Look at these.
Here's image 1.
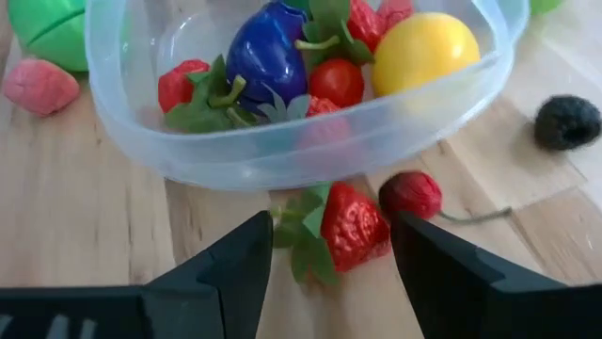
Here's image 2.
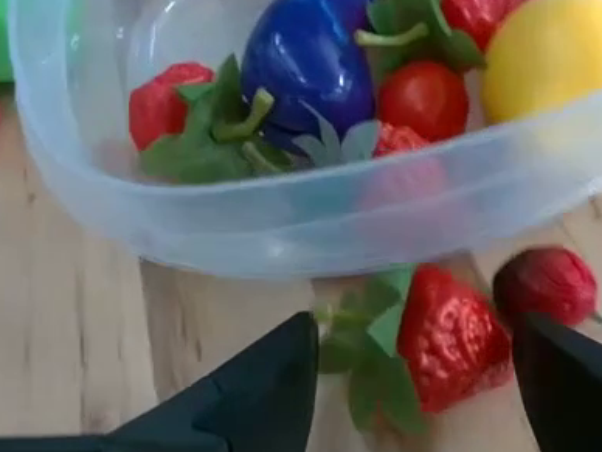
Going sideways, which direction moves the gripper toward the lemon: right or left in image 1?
Right
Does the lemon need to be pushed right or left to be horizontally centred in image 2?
Left
